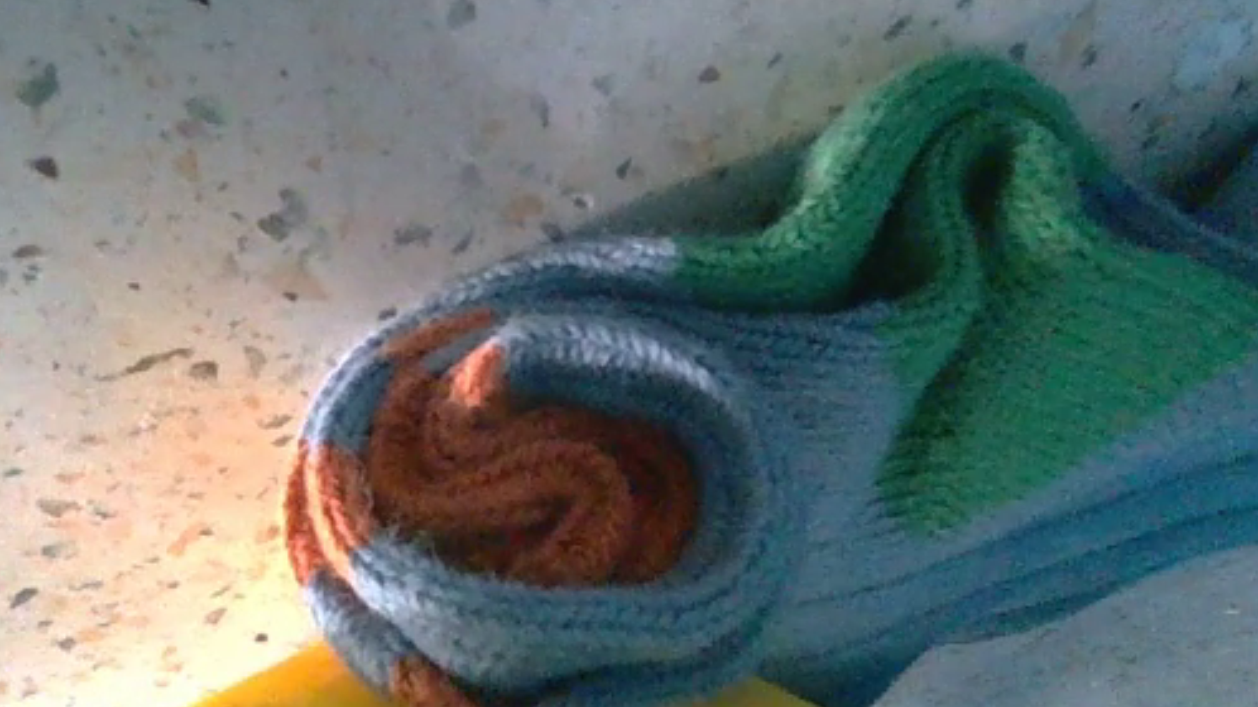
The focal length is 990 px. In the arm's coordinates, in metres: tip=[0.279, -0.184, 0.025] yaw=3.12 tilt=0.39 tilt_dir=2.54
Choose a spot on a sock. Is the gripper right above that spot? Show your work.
Sock: pixel (637, 473)
Spot straight below the gripper: (451, 530)
Offset right in the image ≈ 0.011 m
Offset up in the image ≈ 0.025 m
Image right, in the arm's axes = (cos(yaw), sin(yaw)) = (cos(3.12), sin(3.12)) = (-1.000, 0.022)
Image up, in the arm's axes = (-sin(yaw), cos(yaw)) = (-0.022, -1.000)
Move = offset right · image right + offset up · image up = 0.011 · (-1.000, 0.022) + 0.025 · (-0.022, -1.000) = (-0.012, -0.025) m
New position = tip + move = (0.279, -0.184) + (-0.012, -0.025) = (0.267, -0.209) m
Length of the move = √((-0.012)² + (-0.025)²) = 0.028 m
Lined up (within 0.02 m)? 0.028 ≥ 0.02, so no
